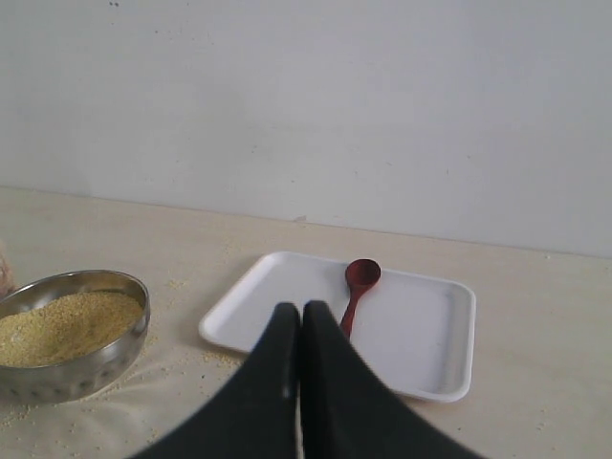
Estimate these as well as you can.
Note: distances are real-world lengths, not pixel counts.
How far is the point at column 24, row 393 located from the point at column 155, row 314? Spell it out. seven inches
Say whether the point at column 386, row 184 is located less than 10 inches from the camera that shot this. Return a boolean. false
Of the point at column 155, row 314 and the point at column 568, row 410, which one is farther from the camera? the point at column 155, row 314
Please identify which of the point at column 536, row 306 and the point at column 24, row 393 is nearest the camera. the point at column 24, row 393
